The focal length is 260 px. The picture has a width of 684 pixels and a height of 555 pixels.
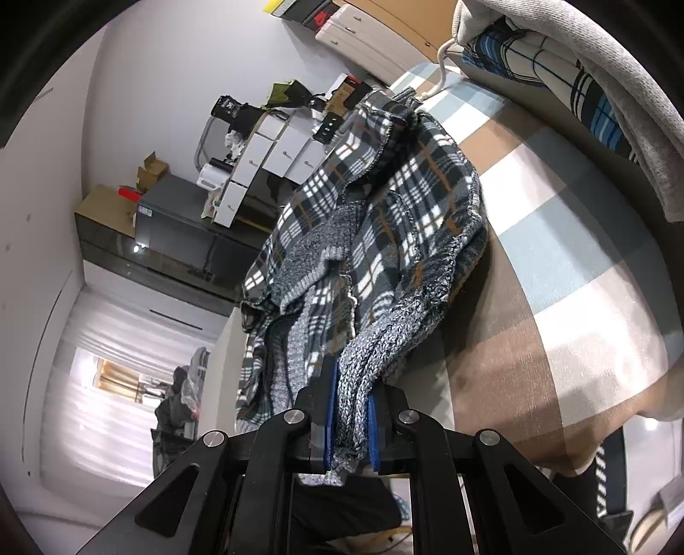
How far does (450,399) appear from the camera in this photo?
13.5 cm

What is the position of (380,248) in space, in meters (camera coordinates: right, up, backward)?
(0.025, 0.040, -0.212)

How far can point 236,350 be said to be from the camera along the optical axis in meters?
0.556

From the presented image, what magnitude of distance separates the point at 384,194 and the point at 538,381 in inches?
8.93

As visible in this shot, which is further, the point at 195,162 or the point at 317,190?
the point at 195,162

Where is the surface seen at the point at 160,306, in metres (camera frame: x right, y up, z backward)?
(-2.175, -0.106, -2.452)

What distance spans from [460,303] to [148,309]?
3373 mm

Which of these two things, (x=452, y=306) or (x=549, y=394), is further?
(x=452, y=306)

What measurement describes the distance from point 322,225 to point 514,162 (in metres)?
0.224

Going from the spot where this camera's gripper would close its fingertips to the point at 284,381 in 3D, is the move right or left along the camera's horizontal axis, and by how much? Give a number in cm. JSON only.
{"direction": "left", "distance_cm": 7.0}

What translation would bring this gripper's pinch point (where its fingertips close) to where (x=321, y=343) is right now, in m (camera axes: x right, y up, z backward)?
(-0.027, -0.004, -0.099)

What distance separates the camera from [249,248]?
6.588 feet

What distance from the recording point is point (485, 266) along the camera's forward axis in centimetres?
14.6

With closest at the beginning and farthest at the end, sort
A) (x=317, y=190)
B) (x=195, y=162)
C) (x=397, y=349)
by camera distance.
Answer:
(x=397, y=349)
(x=317, y=190)
(x=195, y=162)

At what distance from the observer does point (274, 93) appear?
1232 millimetres

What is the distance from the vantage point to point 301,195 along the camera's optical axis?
0.363 metres

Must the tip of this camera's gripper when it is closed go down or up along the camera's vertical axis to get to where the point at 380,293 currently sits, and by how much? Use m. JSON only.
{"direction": "up", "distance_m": 0.039}

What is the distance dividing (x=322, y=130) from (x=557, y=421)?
4.667ft

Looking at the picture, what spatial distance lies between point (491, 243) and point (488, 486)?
13.9 centimetres

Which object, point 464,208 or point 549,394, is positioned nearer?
point 549,394

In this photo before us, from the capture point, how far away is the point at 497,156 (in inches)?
6.22

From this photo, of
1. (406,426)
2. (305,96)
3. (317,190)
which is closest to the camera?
(406,426)

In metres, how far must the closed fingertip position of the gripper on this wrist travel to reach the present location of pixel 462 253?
0.083

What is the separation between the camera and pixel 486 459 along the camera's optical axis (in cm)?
5.5

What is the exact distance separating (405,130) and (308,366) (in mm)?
253

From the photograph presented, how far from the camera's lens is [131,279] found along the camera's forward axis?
209.9 cm

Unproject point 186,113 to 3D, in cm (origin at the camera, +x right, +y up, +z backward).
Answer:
(-129.9, 145.2, -140.7)
